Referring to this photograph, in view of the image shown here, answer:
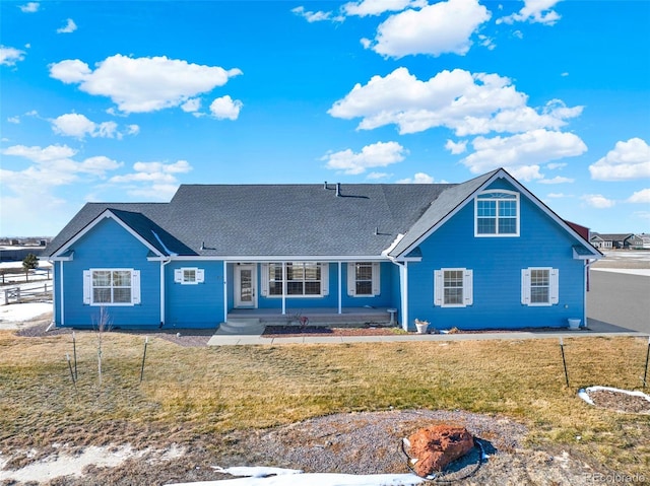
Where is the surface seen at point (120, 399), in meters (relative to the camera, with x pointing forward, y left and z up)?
(8.62, 4.28, -3.27)

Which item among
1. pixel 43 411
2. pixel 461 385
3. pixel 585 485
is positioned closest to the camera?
pixel 585 485

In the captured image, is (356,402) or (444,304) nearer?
(356,402)

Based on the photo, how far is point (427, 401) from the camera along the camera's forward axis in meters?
8.52

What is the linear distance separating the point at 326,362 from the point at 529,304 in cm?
925

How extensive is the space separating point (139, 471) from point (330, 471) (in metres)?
2.74

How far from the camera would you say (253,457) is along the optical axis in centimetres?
632

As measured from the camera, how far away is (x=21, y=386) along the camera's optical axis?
9.48 metres

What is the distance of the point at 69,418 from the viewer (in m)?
7.63

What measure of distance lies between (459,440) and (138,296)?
13.6m

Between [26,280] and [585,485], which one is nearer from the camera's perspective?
[585,485]

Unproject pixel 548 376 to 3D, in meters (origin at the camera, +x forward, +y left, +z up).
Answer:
(10.02, -5.45, -3.26)

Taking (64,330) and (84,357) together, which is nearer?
(84,357)

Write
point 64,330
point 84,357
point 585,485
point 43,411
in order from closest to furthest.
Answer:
point 585,485 → point 43,411 → point 84,357 → point 64,330

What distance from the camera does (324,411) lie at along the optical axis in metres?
8.00

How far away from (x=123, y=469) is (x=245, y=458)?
5.68 ft

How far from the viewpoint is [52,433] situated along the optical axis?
705 cm

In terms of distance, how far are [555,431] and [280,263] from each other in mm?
13150

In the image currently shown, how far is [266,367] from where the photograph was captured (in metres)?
11.0

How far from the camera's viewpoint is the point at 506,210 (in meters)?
15.9

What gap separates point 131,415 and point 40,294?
22.7 meters

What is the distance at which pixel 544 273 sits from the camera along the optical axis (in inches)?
635

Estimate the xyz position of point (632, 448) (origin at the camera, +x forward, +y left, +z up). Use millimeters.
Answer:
(6516, -4857, -3260)
